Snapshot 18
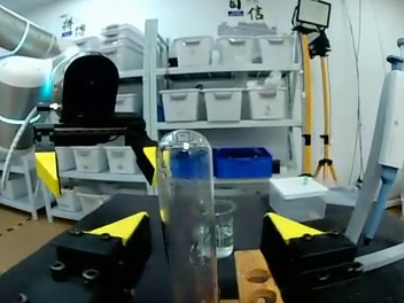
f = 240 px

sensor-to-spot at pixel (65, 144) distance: 10 inches
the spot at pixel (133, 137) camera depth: 11 inches
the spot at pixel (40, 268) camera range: 11 inches
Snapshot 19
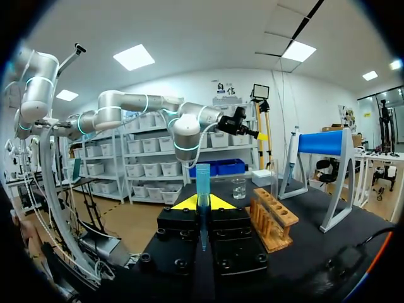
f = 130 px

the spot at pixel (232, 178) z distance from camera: 89 inches
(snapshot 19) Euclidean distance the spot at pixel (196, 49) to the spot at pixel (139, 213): 115 inches
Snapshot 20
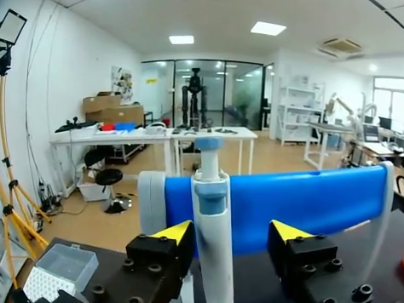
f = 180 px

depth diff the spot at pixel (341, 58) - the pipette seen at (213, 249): 121 inches
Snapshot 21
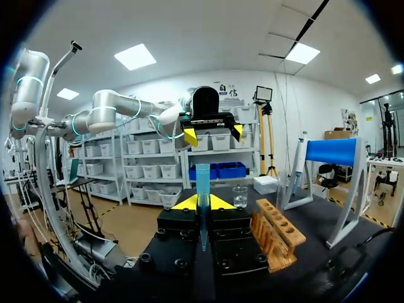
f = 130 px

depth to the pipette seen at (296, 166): 15 inches
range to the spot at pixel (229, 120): 13 inches
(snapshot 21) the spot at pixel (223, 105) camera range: 98 inches
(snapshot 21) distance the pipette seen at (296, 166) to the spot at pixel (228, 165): 77 inches
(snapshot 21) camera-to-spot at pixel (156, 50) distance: 66 inches
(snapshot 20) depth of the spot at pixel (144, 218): 5 inches
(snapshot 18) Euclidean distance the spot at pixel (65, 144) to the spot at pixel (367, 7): 126 inches
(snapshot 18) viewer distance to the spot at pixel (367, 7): 78 inches
